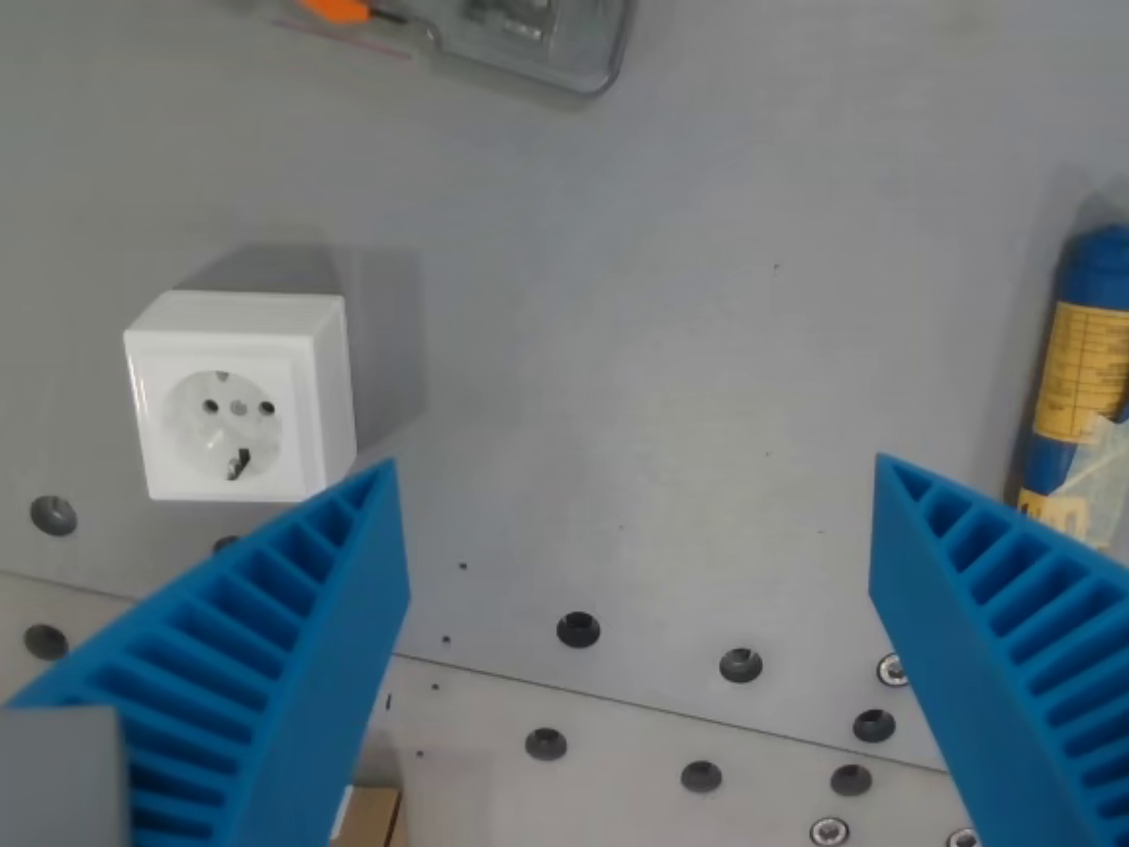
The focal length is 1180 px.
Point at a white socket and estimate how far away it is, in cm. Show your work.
Pixel: (242, 387)
Edges: (134, 396), (351, 396)
Span in the image = 351 − 134 = 217 px
Actual span ≈ 7.2 cm
Distance from the camera = focal length × actual span / span in the image = 1180 × 7.2 / 217 = 39.2 cm
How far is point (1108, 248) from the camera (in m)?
0.41
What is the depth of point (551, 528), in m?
0.47
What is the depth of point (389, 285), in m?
0.43
